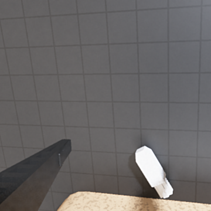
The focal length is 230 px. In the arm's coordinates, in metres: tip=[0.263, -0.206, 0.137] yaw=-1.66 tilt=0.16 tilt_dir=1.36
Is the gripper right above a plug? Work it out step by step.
Plug: pixel (153, 171)
Spot straight below the gripper: (155, 118)
Offset right in the image ≈ 0.001 m
Offset up in the image ≈ -0.045 m
Image right, in the arm's axes = (cos(yaw), sin(yaw)) = (cos(-1.66), sin(-1.66)) = (-0.089, -0.996)
Image up, in the arm's axes = (-sin(yaw), cos(yaw)) = (0.996, -0.089)
Move = offset right × image right + offset up × image up = 0.001 × (-0.089, -0.996) + (-0.045) × (0.996, -0.089) = (-0.045, 0.003) m
Target = tip + move = (0.263, -0.206) + (-0.045, 0.003) = (0.218, -0.203) m
Length of the move = √((-0.045)² + 0.003²) = 0.045 m
Lined up (within 0.02 m)? 0.045 ≥ 0.02, so no
